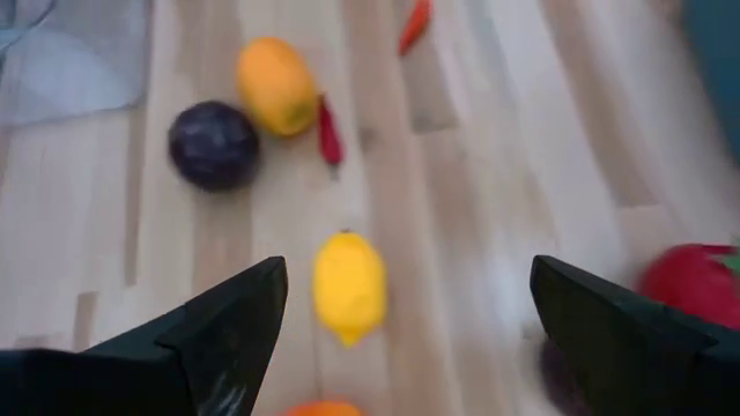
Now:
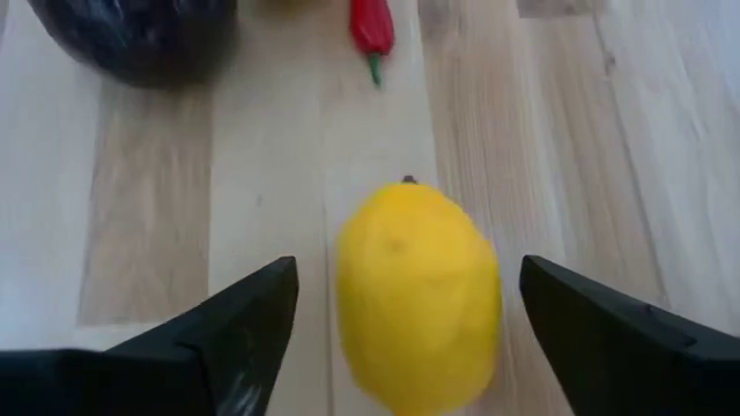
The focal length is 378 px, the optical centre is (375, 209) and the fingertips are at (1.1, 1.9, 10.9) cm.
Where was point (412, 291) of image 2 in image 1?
[340, 284]
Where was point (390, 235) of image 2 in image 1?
[331, 261]
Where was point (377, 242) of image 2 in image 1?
[327, 261]
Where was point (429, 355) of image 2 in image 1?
[344, 307]
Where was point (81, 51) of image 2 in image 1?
[184, 176]
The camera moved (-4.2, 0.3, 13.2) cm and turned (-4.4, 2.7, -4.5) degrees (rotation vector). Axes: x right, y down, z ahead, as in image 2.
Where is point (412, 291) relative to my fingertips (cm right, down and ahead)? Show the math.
Same point in image 1: (340, 284)
Lens distortion: small
With the camera's turn undone = (340, 284) rotated by (4.4, -2.7, 4.5) degrees = (318, 251)
Parallax in x = 318 - 412 = -94 px
Pixels from centre = 318 - 375 = -57 px
Depth = (focal length * move right - pixels from centre * move ahead) / parallax = (378 * (-4.2) - (-57) * 13.2) / (-94) = (-1587.6 - (-752.4)) / (-94) = -835.2 / (-94) = 8.9 cm
Right of the camera = (x - centre x) * depth / focal length = (412 - 375) * 8.9 / 378 = 0.9 cm
Down from the camera = (y - centre y) * depth / focal length = (291 - 209) * 8.9 / 378 = 1.9 cm
From the fingertips = (right, down, depth) - fingertips = (0.9, 1.9, 8.9) - (1.1, 1.9, 10.9) = (-0.2, 0.0, -2.0) cm
Would the fingertips close on that exact spot? yes
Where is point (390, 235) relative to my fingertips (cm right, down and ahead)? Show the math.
Same point in image 1: (331, 261)
Lens distortion: small
With the camera's turn undone = (331, 261) rotated by (4.4, -2.7, 4.5) degrees = (310, 228)
Parallax in x = 310 - 390 = -80 px
Pixels from centre = 310 - 375 = -65 px
Depth = (focal length * move right - pixels from centre * move ahead) / parallax = (378 * (-4.2) - (-65) * 13.2) / (-80) = (-1587.6 - (-858)) / (-80) = -729.6 / (-80) = 9.1 cm
Right of the camera = (x - centre x) * depth / focal length = (390 - 375) * 9.1 / 378 = 0.4 cm
Down from the camera = (y - centre y) * depth / focal length = (235 - 209) * 9.1 / 378 = 0.6 cm
From the fingertips = (right, down, depth) - fingertips = (0.4, 0.6, 9.1) - (1.1, 1.9, 10.9) = (-0.7, -1.3, -1.8) cm
Would the fingertips close on that exact spot? maybe
